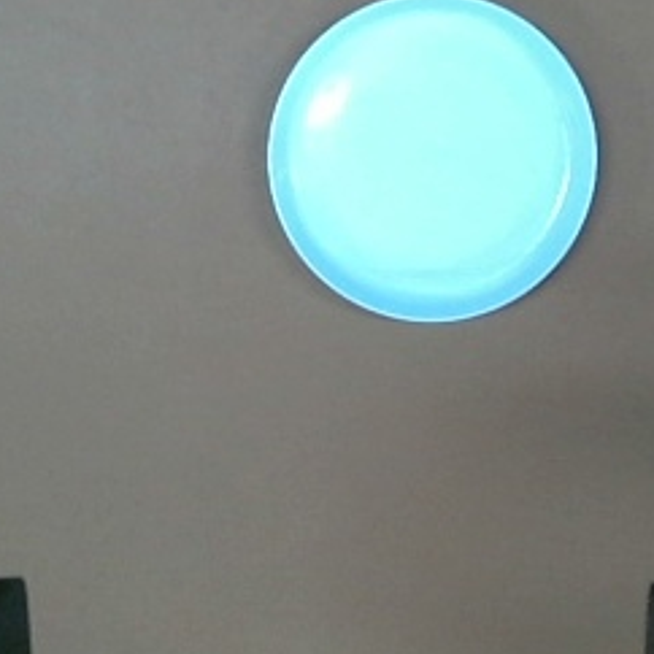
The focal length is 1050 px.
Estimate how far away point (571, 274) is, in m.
0.613
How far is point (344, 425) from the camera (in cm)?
62.4
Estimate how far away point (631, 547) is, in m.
0.626
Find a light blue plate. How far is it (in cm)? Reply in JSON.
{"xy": [433, 141], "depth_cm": 60.3}
